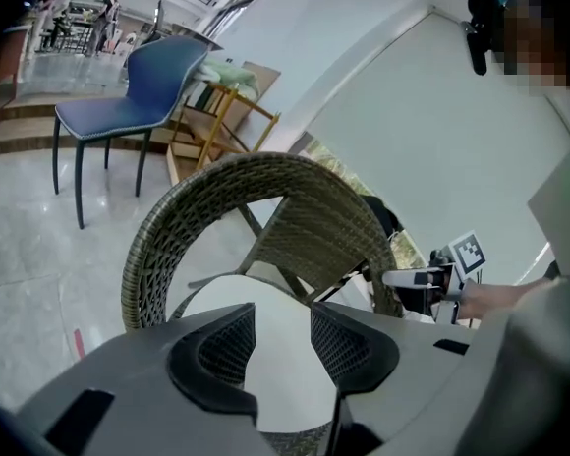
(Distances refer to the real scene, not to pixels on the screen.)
**Distance, the point at 161,177 to the point at 297,274? Answer in a sentence.**
Measured point to point, the point at 161,177 and the point at 297,274 are 103.2 cm apart.

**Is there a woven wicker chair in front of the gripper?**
Yes, a woven wicker chair is right in front of the gripper.

**Judging from the image, how far is the point at 401,138 from the wooden rack at 218,117? Answer in a sentence.**
A string stretched from the point at 401,138 to the wooden rack at 218,117 would measure 93.7 cm.

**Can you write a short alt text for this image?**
A gripper's view of seating and a small wooden stand in a bright indoor space.

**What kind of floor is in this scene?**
It is a light-coloured, shiny tiled floor.

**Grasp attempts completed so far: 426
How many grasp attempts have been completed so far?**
So far, 426 grasp attempts have been completed.

